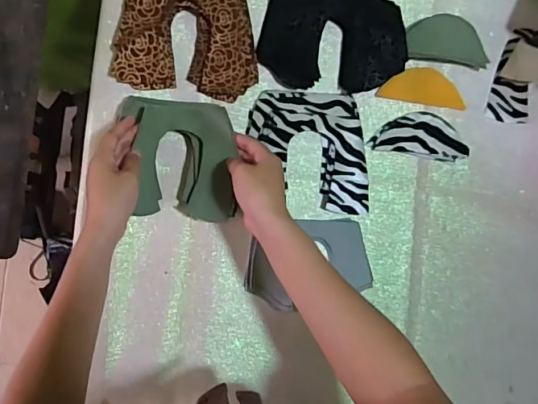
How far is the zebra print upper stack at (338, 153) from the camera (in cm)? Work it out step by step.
Edges: (331, 93), (332, 212)
Real span ~ 15.1 cm
Span in pixels = sqrt((332 - 331)**2 + (212 - 93)**2) = 119 px
Focal length ~ 460 px
Depth = focal length * real span / span in pixels = 460 * 15.1 / 119 = 58.4 cm
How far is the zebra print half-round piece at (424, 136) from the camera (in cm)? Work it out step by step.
Edges: (369, 139), (469, 155)
Real span ~ 13.0 cm
Span in pixels = sqrt((469 - 369)**2 + (155 - 139)**2) = 101 px
Depth = focal length * real span / span in pixels = 460 * 13.0 / 101 = 59.2 cm
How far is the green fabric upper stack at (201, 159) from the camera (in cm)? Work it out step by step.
Edges: (193, 102), (193, 219)
Real span ~ 14.2 cm
Span in pixels = 219 - 102 = 117 px
Depth = focal length * real span / span in pixels = 460 * 14.2 / 117 = 55.8 cm
